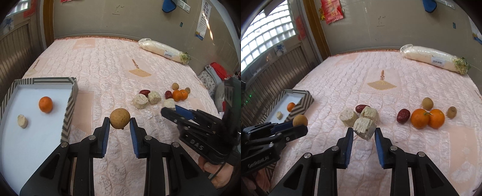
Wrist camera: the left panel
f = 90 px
The range from the camera to the striped box near (70, 102) is 14.5 centimeters.
Between the point at (162, 33) and the round brown fruit near (119, 115), the nearer to the camera turns out to be the round brown fruit near (119, 115).
Along the camera's viewing axis, the point at (48, 123) is 13.6 centimeters out.
Relative to the camera, the point at (145, 53) sits at a depth of 39.9 centimeters.
The estimated depth of the point at (50, 122) from the camera is 13.9 centimeters.
